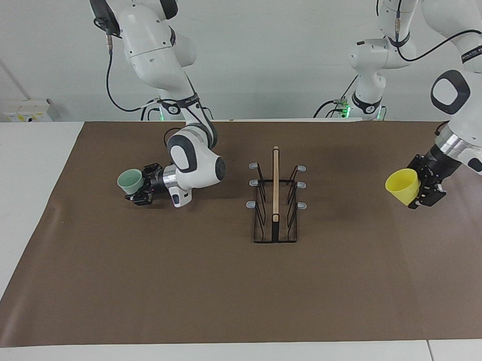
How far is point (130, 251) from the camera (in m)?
0.919
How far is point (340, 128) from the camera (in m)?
1.228
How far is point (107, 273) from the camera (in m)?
0.879
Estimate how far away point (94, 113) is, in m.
1.952
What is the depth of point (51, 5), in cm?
143.3
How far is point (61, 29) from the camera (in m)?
1.526
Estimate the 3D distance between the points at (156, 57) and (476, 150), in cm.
76.1
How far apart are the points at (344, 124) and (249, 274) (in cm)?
71.2
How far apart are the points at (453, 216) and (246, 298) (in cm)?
70.7
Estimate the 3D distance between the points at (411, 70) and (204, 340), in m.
1.791
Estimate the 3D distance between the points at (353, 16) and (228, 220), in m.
1.231
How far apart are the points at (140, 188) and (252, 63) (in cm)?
107.8
